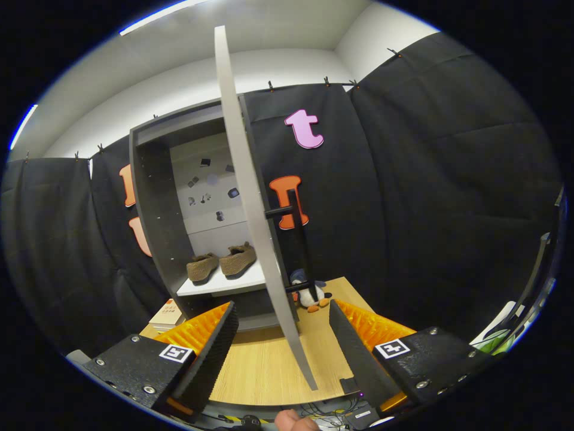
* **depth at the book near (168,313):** 637 mm
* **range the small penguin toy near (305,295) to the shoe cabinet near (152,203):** 720 mm
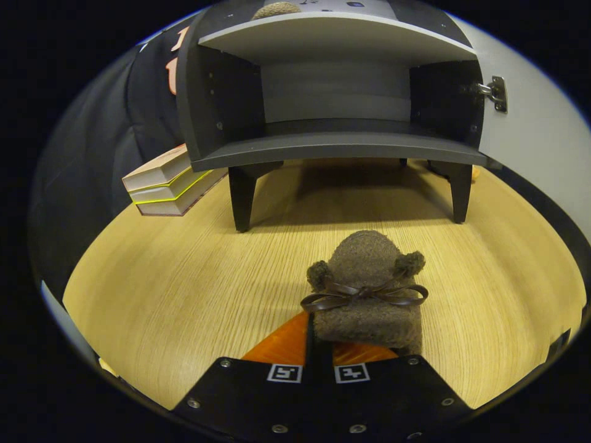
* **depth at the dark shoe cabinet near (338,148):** 179 mm
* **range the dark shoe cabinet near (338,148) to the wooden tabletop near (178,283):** 256 mm
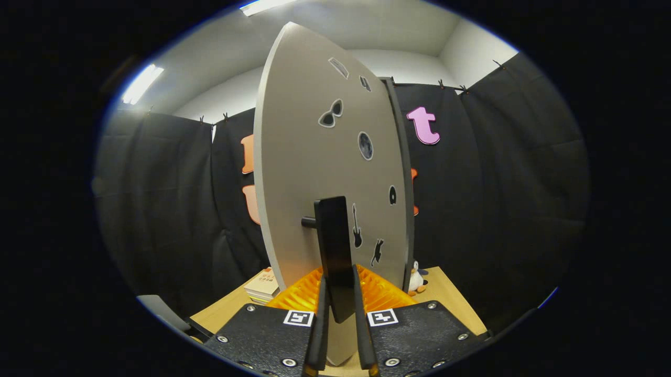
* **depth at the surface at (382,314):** 56 mm
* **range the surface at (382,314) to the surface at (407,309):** 12 mm
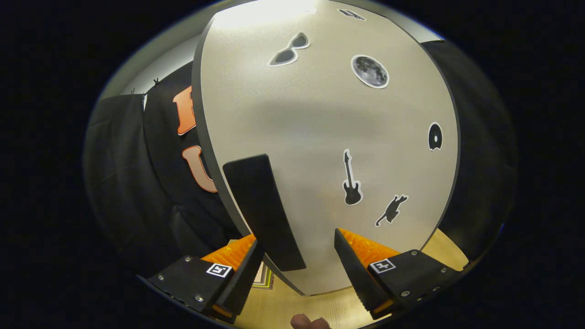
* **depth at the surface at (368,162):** 135 mm
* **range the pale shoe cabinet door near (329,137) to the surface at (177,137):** 818 mm
